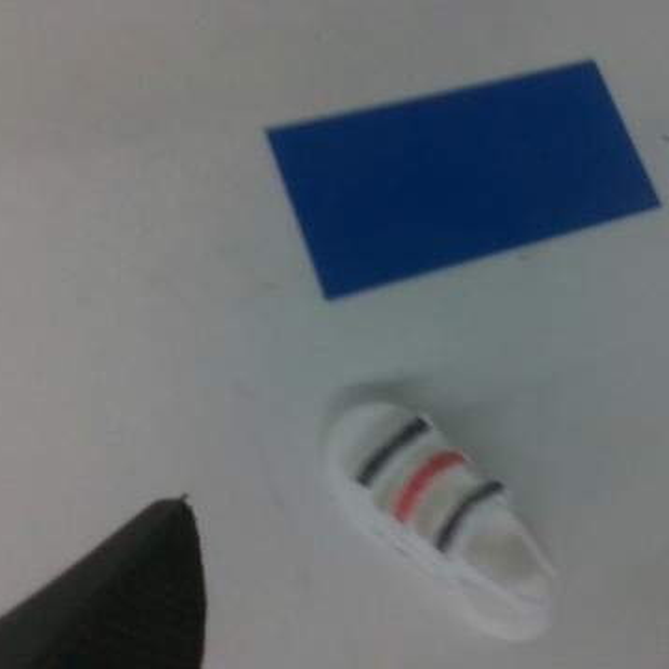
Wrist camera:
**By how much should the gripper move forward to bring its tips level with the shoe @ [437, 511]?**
roughly 0.195 meters

